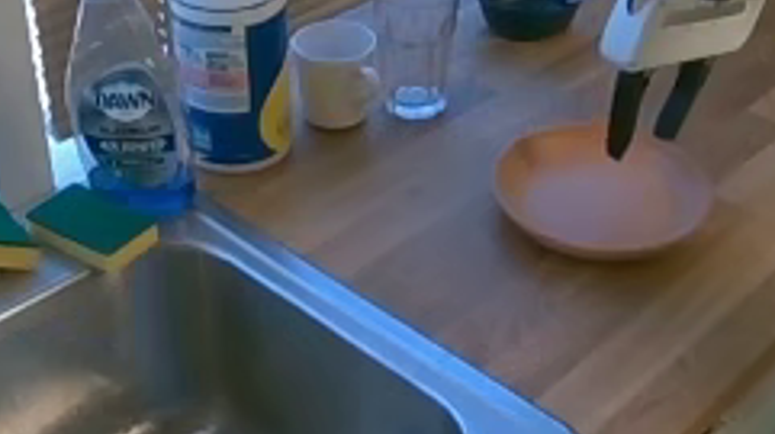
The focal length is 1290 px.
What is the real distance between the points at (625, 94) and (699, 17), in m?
0.092
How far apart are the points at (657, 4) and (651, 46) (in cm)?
4.1
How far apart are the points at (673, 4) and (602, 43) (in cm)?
6.6
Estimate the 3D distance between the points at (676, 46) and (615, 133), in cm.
9.4
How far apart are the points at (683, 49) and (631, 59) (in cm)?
7.8
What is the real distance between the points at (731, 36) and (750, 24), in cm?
2.8
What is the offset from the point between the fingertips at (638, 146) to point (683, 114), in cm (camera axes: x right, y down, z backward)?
4.3, -2.9, -0.8
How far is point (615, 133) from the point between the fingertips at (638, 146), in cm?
5.6
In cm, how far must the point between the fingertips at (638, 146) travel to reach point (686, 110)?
5.7
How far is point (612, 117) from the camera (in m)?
1.134
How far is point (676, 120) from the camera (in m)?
1.195
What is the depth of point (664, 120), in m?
1.205
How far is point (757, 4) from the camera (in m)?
1.167
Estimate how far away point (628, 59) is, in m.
1.061
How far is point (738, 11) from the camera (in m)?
1.159
